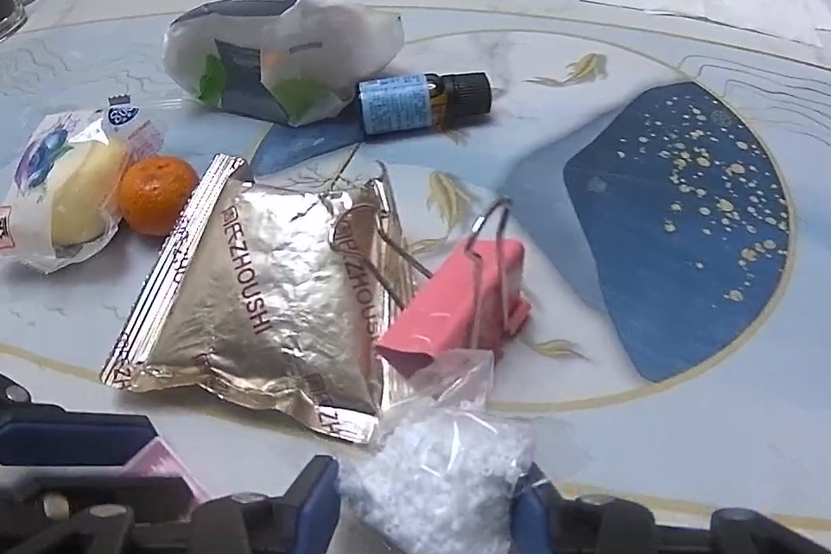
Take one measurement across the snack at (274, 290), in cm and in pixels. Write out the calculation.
Real size: about 7.3 cm
Endpoints: (247, 407), (297, 192)
Apparent size = sqrt((297 - 247)^2 + (407 - 192)^2) = 221 px
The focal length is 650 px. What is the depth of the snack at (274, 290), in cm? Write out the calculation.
Distance = focal length * real size / apparent size = 650 * 7.3 / 221 = 21.5 cm
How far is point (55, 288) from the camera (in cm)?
25.3
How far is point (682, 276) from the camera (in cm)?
23.2
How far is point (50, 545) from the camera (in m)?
0.078
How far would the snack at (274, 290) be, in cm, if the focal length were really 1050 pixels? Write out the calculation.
Distance = focal length * real size / apparent size = 1050 * 7.3 / 221 = 34.7 cm
